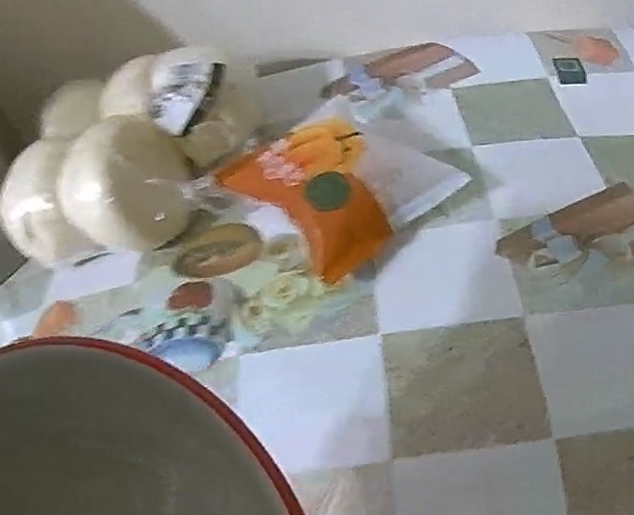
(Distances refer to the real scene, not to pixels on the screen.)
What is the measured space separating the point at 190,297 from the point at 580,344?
7.64 inches

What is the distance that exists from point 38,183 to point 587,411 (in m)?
0.304

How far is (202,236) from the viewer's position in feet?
1.108

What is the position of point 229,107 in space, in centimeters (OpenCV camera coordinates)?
(-5.0, -9.1, 34.1)

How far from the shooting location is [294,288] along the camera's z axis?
29.5 centimetres

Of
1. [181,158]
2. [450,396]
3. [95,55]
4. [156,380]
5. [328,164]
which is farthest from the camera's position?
[95,55]

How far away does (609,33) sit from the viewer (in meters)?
0.377

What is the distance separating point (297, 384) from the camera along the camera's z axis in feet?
0.845

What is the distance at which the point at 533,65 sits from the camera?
1.223 ft

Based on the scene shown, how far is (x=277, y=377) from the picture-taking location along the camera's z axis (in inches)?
10.34

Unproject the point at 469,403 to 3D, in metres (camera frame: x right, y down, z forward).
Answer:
(0.063, 0.058, 0.232)

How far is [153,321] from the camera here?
0.303 metres

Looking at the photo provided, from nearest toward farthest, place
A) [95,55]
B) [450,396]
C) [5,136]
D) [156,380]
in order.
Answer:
[156,380] → [450,396] → [5,136] → [95,55]

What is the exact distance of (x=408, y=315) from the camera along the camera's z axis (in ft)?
0.880

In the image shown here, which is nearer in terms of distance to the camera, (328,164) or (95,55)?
(328,164)

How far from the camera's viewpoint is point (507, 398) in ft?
0.753

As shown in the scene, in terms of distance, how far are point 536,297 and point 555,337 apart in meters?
0.023

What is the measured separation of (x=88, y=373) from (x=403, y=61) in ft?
1.146

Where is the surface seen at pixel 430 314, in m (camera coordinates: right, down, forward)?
(0.052, 0.025, 0.266)

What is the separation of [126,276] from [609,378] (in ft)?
0.852

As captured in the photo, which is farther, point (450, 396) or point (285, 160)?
point (285, 160)

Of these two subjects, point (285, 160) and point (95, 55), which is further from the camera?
point (95, 55)

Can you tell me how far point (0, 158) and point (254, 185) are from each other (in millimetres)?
182
